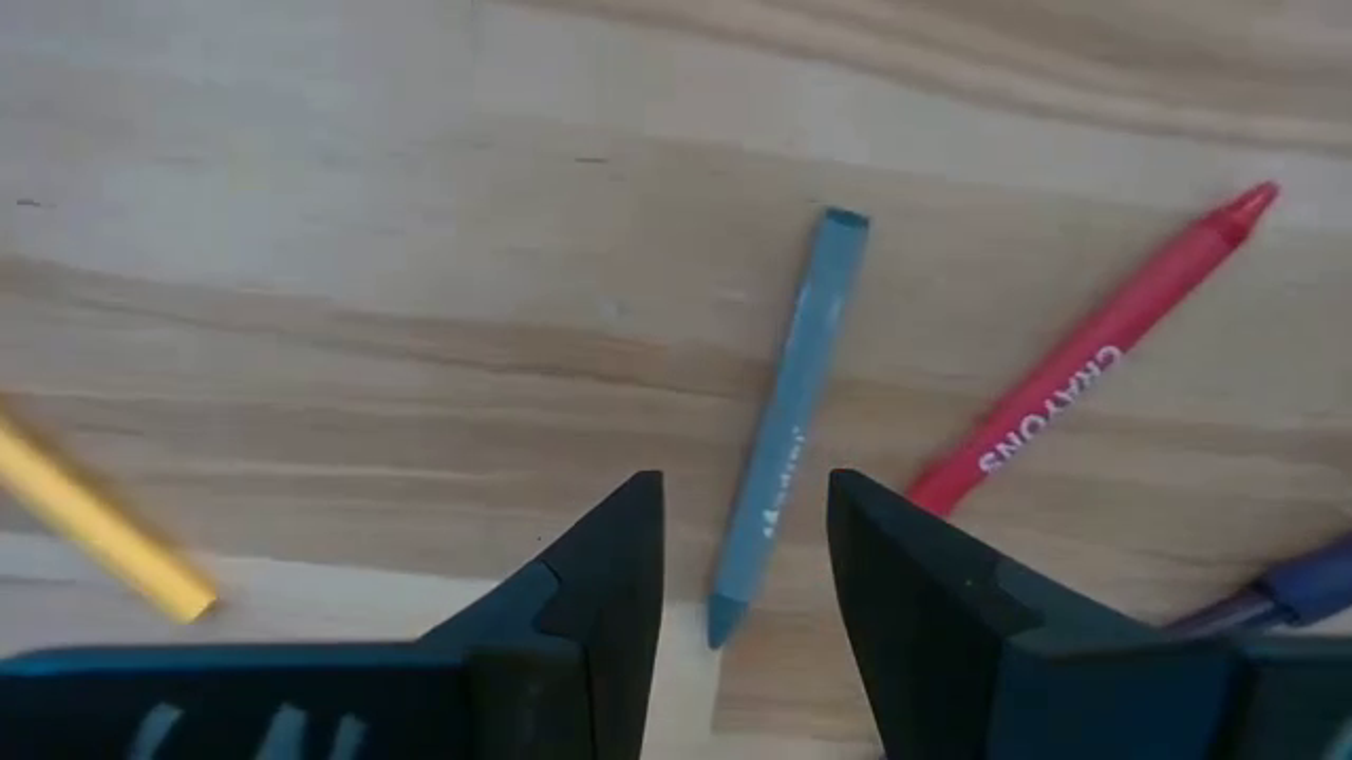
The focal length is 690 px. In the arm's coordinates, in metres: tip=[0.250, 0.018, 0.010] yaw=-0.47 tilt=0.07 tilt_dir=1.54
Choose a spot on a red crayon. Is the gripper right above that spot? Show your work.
Red crayon: at (1099, 359)
Spot straight below the gripper: (746, 442)
Error right in the picture ≈ 0.064 m
Error up in the picture ≈ 0.017 m
Picture right, in the arm's axes = (cos(yaw), sin(yaw)) = (cos(-0.47), sin(-0.47)) = (0.892, -0.453)
Picture up, in the arm's axes = (-sin(yaw), cos(yaw)) = (0.453, 0.892)
Move = error right · picture right + error up · picture up = 0.064 · (0.892, -0.453) + 0.017 · (0.453, 0.892) = (0.065, -0.014) m
Goal = tip + move = (0.250, 0.018) + (0.065, -0.014) = (0.315, 0.004) m
Distance to move = √(0.065² + (-0.014)²) = 0.066 m
Lined up (within 0.02 m)? 0.066 ≥ 0.02, so no
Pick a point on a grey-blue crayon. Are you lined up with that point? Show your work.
Grey-blue crayon: at (786, 425)
Spot straight below the gripper: (746, 442)
Error right in the picture ≈ 0.008 m
Error up in the picture ≈ 0.004 m
Picture right, in the arm's axes = (cos(yaw), sin(yaw)) = (cos(-0.47), sin(-0.47)) = (0.892, -0.453)
Picture up, in the arm's axes = (-sin(yaw), cos(yaw)) = (0.453, 0.892)
Move = error right · picture right + error up · picture up = 0.008 · (0.892, -0.453) + 0.004 · (0.453, 0.892) = (0.009, 0.000) m
Goal = tip + move = (0.250, 0.018) + (0.009, 0.000) = (0.259, 0.018) m
Distance to move = √(0.009² + 0.000²) = 0.009 m
Lined up (within 0.02 m)? 0.009 < 0.02, so yes
